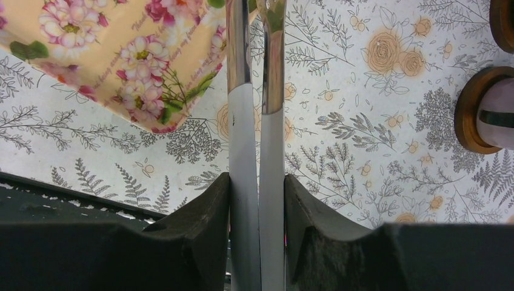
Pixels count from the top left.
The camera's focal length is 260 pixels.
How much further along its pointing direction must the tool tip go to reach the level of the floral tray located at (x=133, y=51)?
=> Around 112 mm.
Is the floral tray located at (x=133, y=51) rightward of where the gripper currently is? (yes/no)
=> No.
